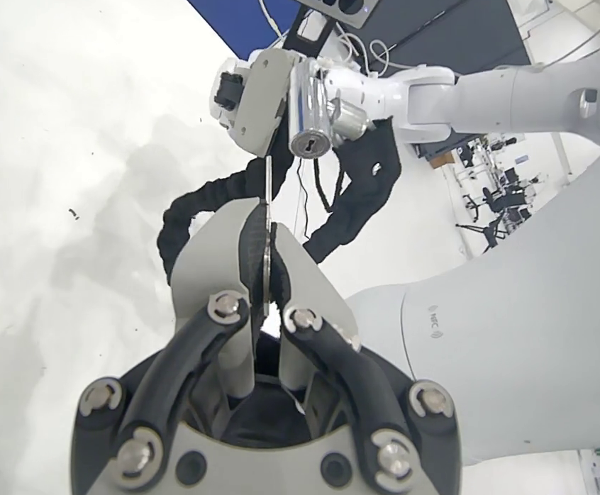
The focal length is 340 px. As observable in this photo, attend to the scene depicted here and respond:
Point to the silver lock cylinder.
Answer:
[310, 141]

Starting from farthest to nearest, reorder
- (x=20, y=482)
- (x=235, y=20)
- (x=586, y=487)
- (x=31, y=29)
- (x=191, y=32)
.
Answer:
(x=586, y=487) > (x=235, y=20) > (x=191, y=32) > (x=31, y=29) > (x=20, y=482)

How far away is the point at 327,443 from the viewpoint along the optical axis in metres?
0.07

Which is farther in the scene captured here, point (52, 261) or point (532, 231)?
point (532, 231)

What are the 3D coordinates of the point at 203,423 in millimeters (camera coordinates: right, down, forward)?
(-22, 41, 77)

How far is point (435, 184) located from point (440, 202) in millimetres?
359

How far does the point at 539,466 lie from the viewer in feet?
11.57

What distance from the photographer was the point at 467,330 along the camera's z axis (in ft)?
1.18

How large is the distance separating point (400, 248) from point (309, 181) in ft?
4.09

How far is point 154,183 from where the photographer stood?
1.276 ft

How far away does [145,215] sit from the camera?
365 millimetres

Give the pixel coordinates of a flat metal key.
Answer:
(268, 187)

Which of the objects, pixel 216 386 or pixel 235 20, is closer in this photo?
pixel 216 386

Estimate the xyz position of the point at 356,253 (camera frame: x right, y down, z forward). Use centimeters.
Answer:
(36.8, 3.8, 228.4)

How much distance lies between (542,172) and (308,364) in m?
6.37

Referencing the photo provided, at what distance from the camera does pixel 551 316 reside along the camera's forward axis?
12.11 inches

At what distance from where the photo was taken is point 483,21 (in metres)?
3.52

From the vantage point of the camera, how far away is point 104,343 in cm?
28.7

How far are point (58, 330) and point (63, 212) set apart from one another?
0.359 feet
